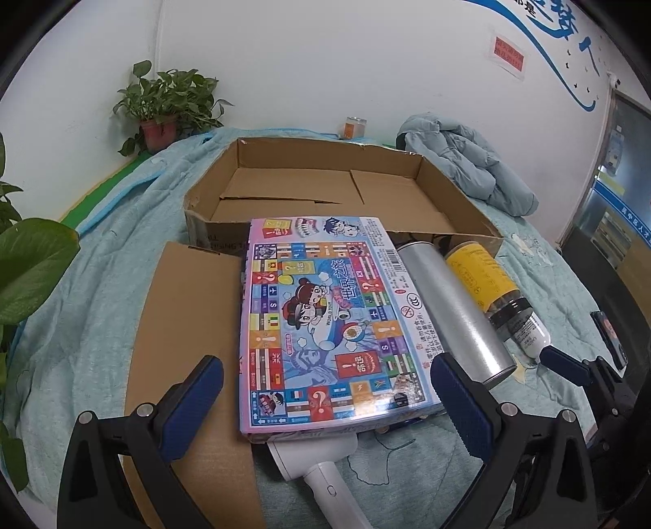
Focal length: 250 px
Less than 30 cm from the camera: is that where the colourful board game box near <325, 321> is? yes
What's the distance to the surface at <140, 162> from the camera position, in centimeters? 64.8 cm
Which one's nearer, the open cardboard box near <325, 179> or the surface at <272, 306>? the surface at <272, 306>
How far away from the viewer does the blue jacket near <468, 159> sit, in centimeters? 58.7 cm
